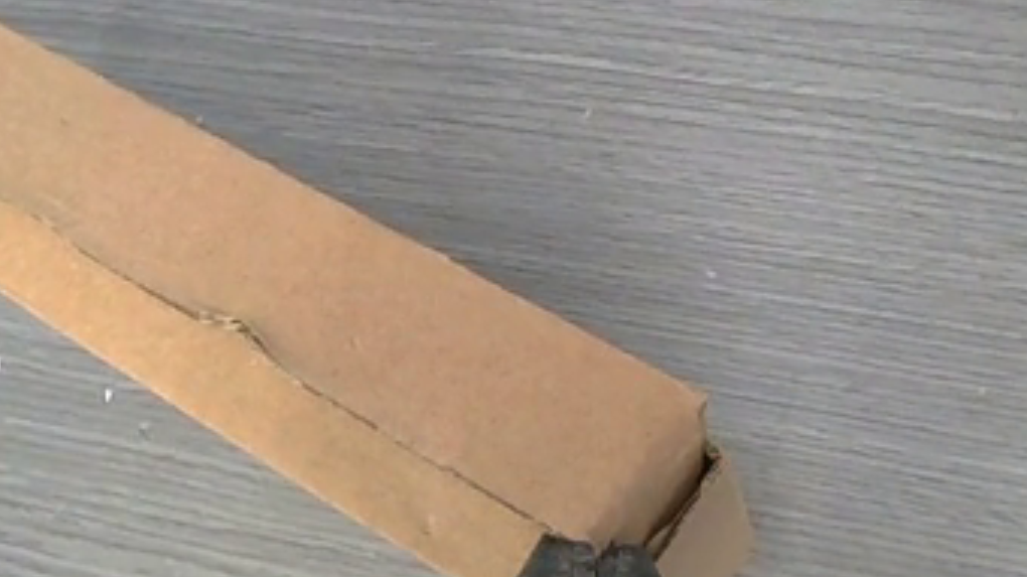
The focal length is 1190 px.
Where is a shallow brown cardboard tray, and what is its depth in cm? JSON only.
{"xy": [439, 406], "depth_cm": 14.5}
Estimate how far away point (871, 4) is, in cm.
29.4
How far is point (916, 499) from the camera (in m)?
0.273
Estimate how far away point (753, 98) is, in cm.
29.5
